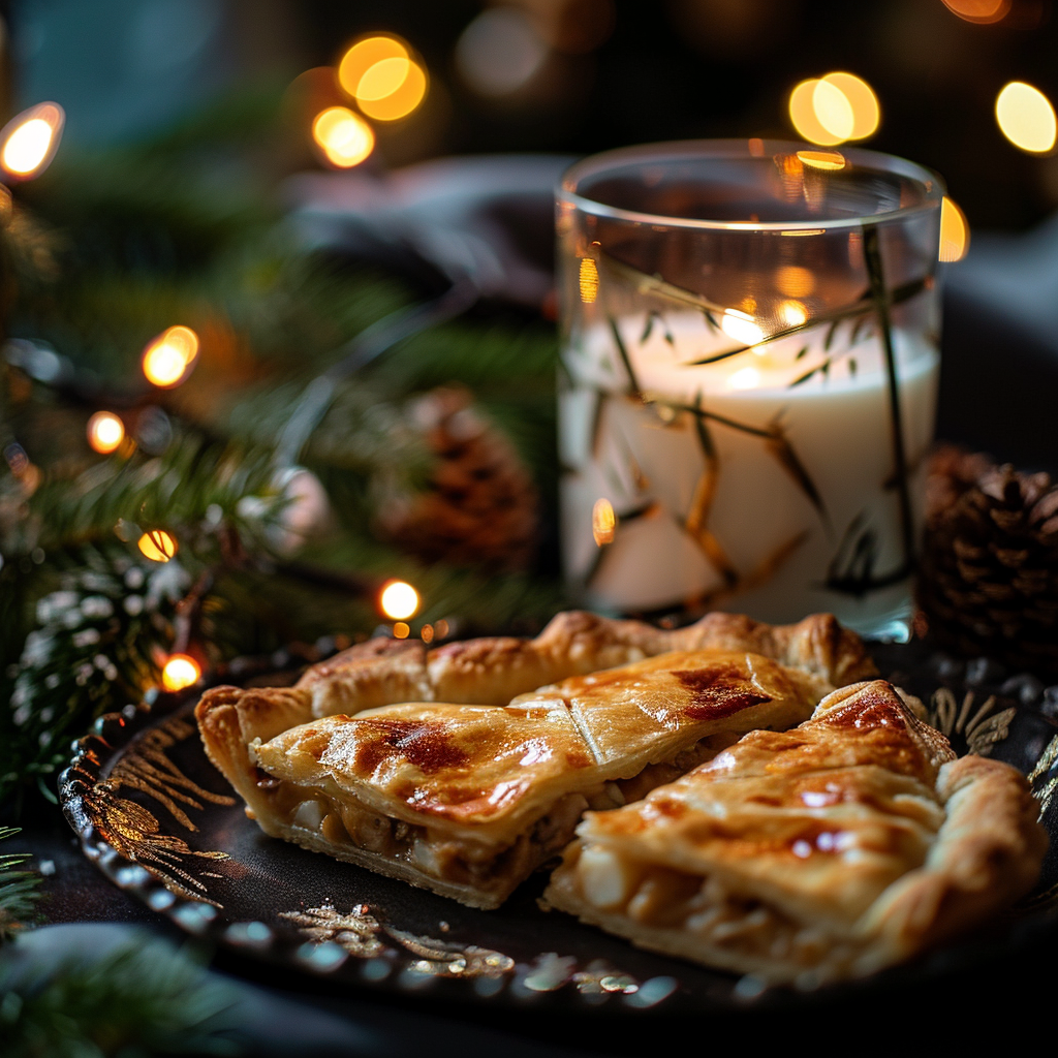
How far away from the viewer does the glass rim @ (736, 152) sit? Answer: 449 millimeters
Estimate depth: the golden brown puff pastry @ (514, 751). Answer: 341 millimeters
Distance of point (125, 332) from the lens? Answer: 553 millimeters
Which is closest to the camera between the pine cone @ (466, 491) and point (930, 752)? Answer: point (930, 752)
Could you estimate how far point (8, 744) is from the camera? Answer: 364 millimeters
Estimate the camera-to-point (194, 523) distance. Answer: 410 millimeters
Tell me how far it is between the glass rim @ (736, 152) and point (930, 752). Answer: 175 millimeters
